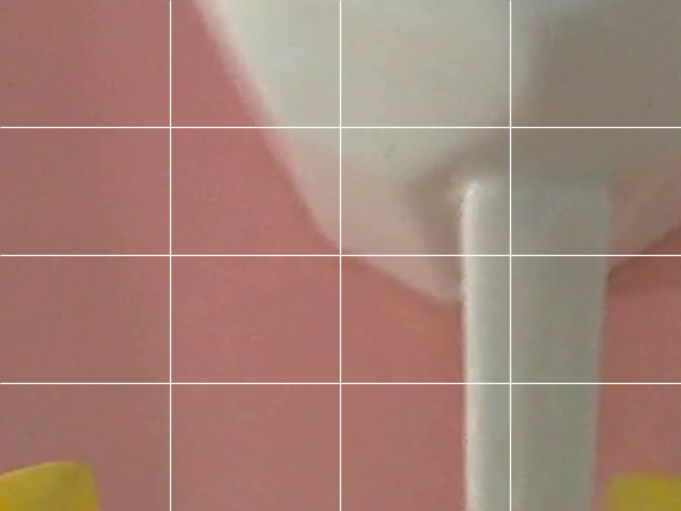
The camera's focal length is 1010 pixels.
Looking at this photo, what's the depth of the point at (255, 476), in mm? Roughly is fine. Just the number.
183
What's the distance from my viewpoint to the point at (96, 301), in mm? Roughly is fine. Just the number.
191
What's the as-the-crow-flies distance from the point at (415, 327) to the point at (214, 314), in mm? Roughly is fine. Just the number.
37
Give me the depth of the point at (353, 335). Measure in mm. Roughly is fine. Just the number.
184
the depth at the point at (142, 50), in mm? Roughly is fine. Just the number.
198
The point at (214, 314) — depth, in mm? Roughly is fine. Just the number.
188
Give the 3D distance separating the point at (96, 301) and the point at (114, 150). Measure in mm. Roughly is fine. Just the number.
29
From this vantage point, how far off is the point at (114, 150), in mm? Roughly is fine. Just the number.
196
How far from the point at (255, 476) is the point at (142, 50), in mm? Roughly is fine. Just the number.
84
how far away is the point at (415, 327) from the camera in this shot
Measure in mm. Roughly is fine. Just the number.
183
